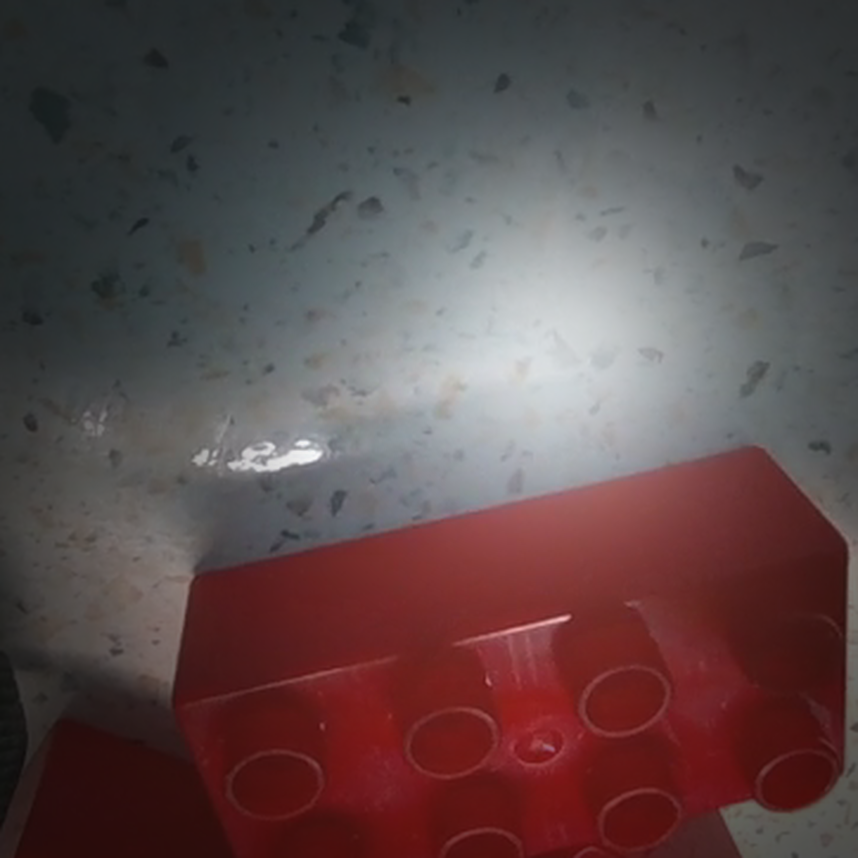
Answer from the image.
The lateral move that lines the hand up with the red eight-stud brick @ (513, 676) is 0.2 in to the right.
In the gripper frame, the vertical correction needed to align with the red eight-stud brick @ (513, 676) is 0.3 in up.
